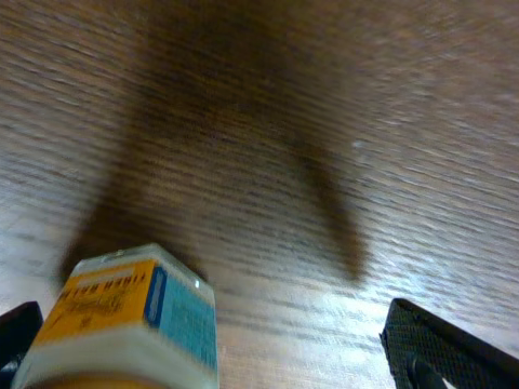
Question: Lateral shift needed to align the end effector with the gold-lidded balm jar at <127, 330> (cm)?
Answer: From here, 1.7 centimeters left.

